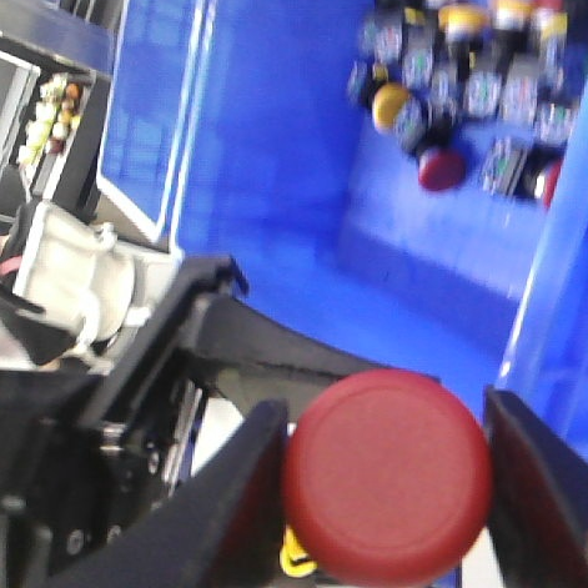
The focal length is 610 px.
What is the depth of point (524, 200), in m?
0.38
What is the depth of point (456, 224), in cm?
44.5
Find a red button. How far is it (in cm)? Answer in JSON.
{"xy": [387, 468], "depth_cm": 9.4}
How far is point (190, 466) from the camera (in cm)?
19.0
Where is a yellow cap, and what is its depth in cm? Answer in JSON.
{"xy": [391, 98], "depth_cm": 48.9}
